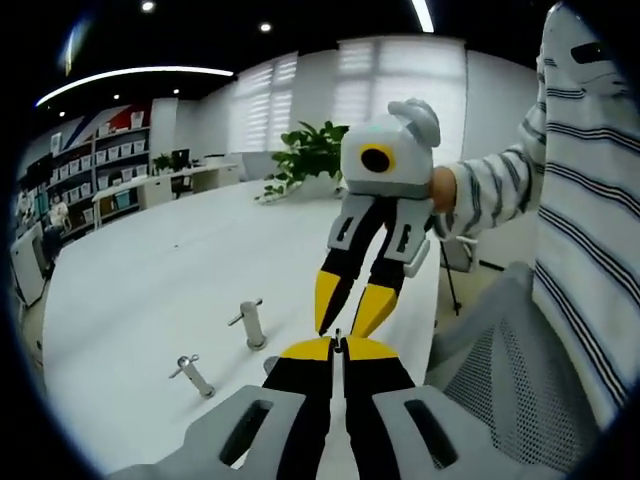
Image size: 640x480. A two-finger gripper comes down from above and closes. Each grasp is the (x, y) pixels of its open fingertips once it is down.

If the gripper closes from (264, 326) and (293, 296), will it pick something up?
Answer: No

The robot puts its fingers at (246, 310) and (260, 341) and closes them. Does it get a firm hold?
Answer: Yes

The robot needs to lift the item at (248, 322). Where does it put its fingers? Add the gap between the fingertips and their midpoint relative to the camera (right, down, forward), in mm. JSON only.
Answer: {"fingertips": [[227, 343], [269, 312]], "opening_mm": 69, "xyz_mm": [-99, 95, 219]}

